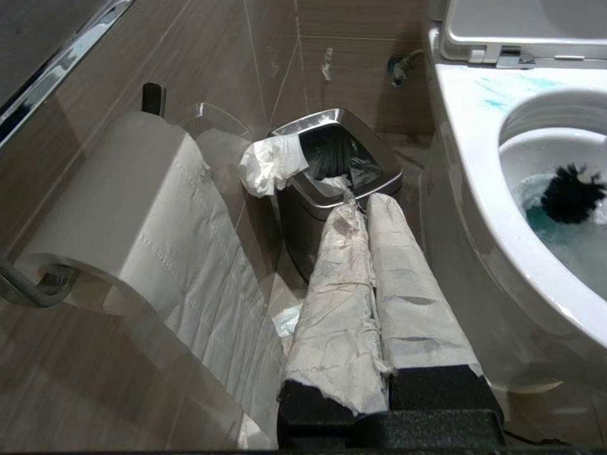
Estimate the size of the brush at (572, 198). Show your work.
True size ≈ 8.9 cm
Opposite edges: (559, 222), (587, 172)
Apparent size = sqrt((587 - 559)^2 + (222 - 172)^2) = 57 px
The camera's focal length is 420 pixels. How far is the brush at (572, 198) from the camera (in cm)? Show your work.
Distance from the camera = focal length * true size / apparent size = 420 * 8.9 / 57 = 65.6 cm
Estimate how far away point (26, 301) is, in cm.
17.3
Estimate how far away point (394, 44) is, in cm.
101.6
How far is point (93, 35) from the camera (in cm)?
14.0
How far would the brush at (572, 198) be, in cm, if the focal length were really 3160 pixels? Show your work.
Distance from the camera = focal length * true size / apparent size = 3160 * 8.9 / 57 = 493.4 cm
